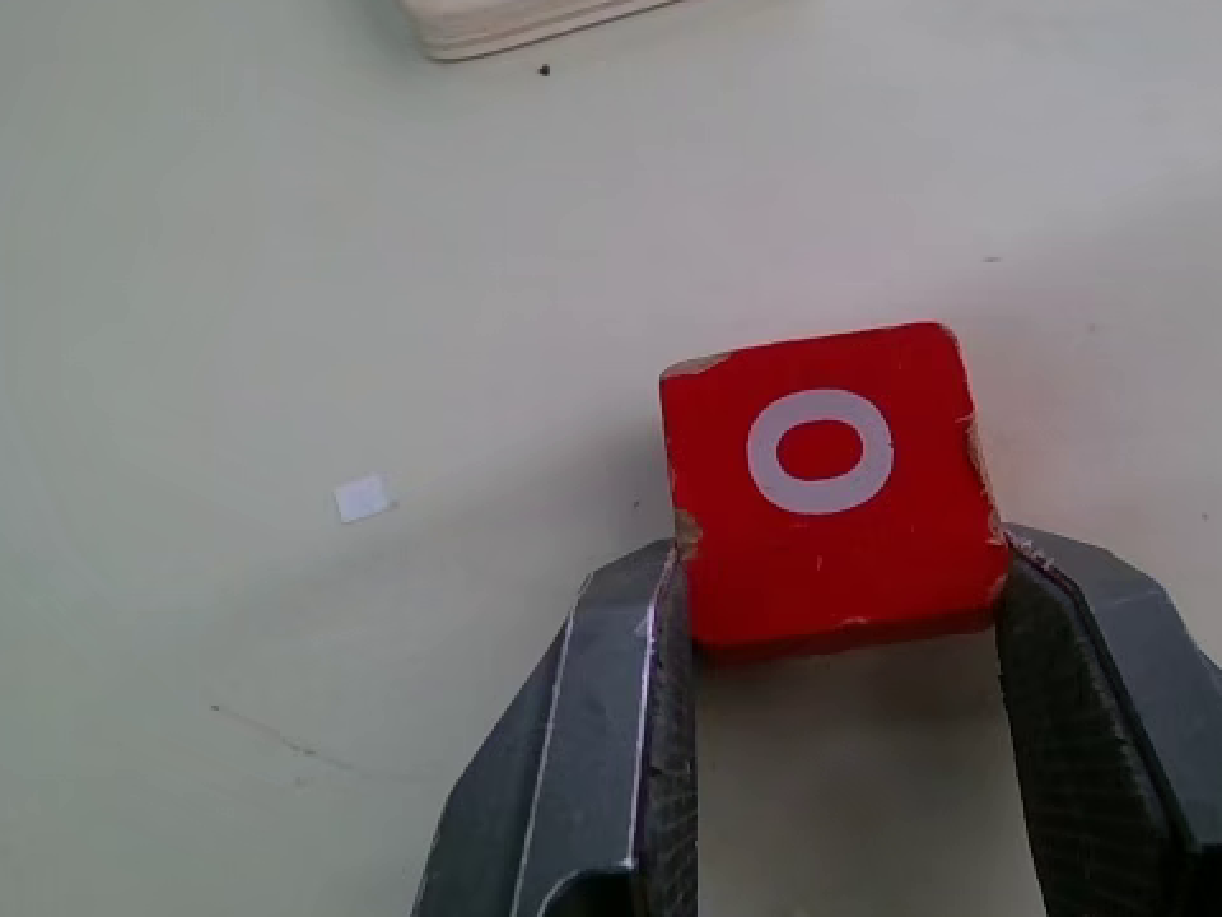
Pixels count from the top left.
Prompt: Tell me how wide the red block is.
Response: I'd put it at 30 mm.

